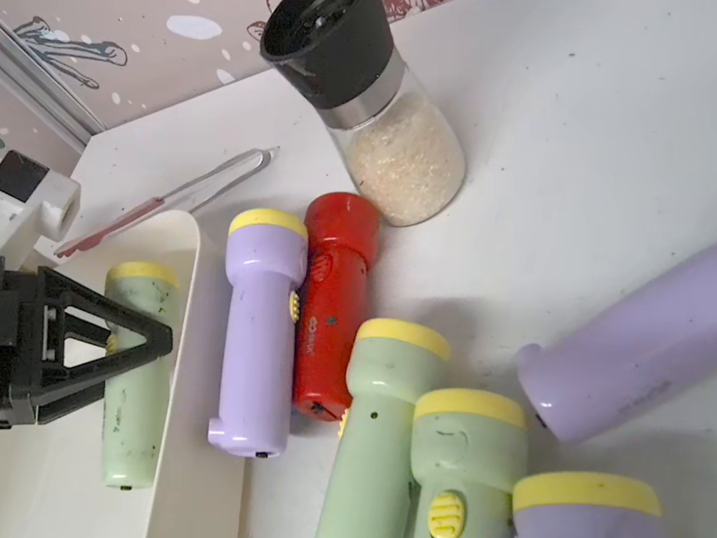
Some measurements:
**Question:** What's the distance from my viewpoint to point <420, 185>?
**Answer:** 331 mm

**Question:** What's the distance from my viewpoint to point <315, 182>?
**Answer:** 426 mm

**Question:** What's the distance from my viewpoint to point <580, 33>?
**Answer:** 374 mm

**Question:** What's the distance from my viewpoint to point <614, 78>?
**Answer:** 342 mm

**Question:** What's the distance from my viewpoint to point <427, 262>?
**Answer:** 334 mm

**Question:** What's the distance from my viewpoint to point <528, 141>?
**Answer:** 348 mm

